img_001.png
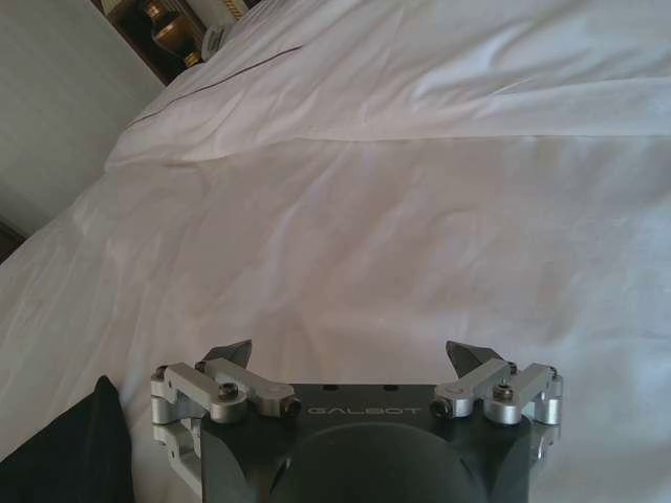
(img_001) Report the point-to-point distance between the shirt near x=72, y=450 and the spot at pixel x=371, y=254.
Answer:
A string stretched from the shirt near x=72, y=450 to the spot at pixel x=371, y=254 would measure 32.6 cm.
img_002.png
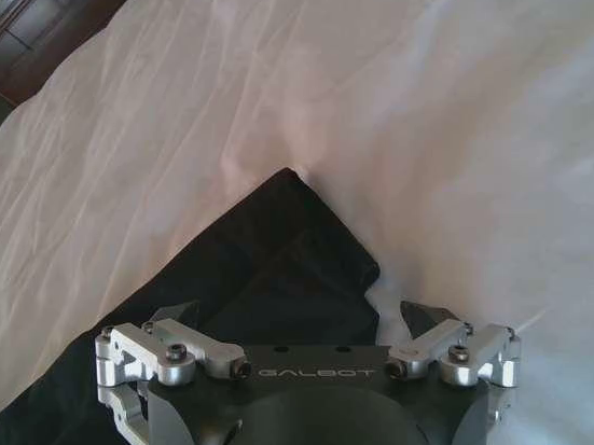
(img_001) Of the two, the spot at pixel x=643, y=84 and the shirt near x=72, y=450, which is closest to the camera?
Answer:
Checking the spot at pixel x=643, y=84 against the shirt near x=72, y=450, the one with less depth is the spot at pixel x=643, y=84.
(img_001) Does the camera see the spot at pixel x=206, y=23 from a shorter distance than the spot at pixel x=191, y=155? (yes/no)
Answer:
No.
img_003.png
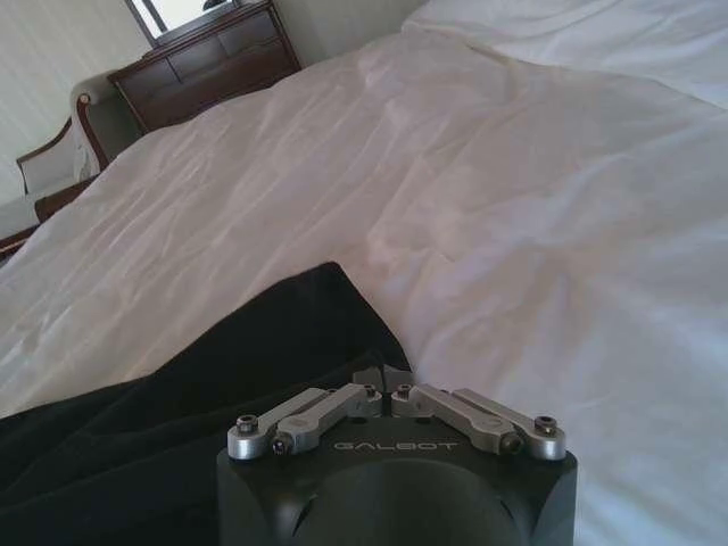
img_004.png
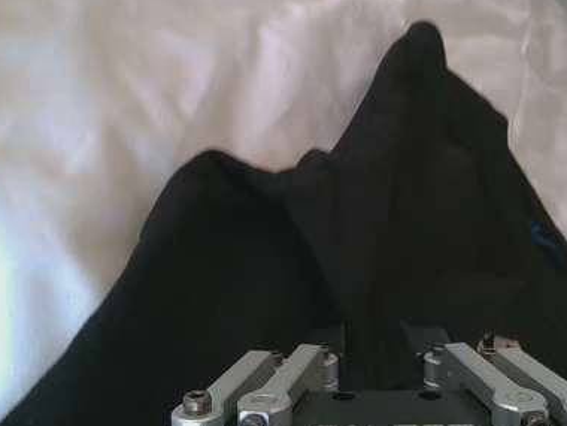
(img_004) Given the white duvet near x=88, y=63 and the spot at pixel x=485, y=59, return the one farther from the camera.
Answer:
Between the white duvet near x=88, y=63 and the spot at pixel x=485, y=59, the object deeper in the scene is the spot at pixel x=485, y=59.
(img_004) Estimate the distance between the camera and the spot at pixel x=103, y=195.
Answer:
Seen from the camera, the spot at pixel x=103, y=195 lies at a depth of 20.1 cm.
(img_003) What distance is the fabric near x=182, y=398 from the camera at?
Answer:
Along the camera's viewing axis, the fabric near x=182, y=398 is 35.6 cm out.
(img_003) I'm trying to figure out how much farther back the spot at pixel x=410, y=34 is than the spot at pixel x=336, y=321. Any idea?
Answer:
The depth gap between the spot at pixel x=336, y=321 and the farther spot at pixel x=410, y=34 is 89.0 cm.
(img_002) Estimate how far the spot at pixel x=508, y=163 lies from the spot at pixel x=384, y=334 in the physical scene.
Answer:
The segment joining the spot at pixel x=384, y=334 and the spot at pixel x=508, y=163 has a length of 10.9 cm.
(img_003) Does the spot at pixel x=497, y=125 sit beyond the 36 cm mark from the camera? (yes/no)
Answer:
Yes.
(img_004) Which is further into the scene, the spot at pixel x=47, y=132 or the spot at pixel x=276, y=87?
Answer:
Comparing how far the spot at pixel x=47, y=132 and the spot at pixel x=276, y=87 are from the camera, the farther is the spot at pixel x=276, y=87.
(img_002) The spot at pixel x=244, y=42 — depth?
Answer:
Seen from the camera, the spot at pixel x=244, y=42 lies at a depth of 50.6 cm.
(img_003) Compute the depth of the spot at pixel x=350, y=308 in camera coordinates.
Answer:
The spot at pixel x=350, y=308 lies at roughly 37.9 cm from the camera.
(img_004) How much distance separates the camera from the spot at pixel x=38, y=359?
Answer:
Relative to the camera, the spot at pixel x=38, y=359 sits at a depth of 16.6 cm.
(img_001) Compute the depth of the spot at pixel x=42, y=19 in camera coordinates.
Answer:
The distance from the camera to the spot at pixel x=42, y=19 is 283.8 cm.
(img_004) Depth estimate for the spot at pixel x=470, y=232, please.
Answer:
The depth at the spot at pixel x=470, y=232 is 37.0 cm.
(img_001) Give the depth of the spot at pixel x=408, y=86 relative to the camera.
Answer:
The camera is separated from the spot at pixel x=408, y=86 by 38.0 cm.
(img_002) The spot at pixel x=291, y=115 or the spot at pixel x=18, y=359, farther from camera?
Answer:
Measured from the camera, the farther of the spot at pixel x=291, y=115 and the spot at pixel x=18, y=359 is the spot at pixel x=18, y=359.
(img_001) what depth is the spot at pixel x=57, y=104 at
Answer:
Looking through the camera, the spot at pixel x=57, y=104 is about 296.4 cm away.
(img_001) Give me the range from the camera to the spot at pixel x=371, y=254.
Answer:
The distance from the camera to the spot at pixel x=371, y=254 is 32.4 cm.
